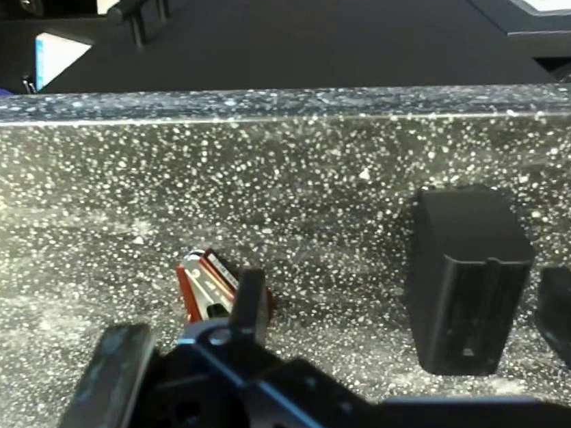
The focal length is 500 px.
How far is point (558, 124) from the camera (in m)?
0.22
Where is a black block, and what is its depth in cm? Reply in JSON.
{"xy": [471, 258], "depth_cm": 20.1}
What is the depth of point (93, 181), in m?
0.24
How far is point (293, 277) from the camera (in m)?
0.28
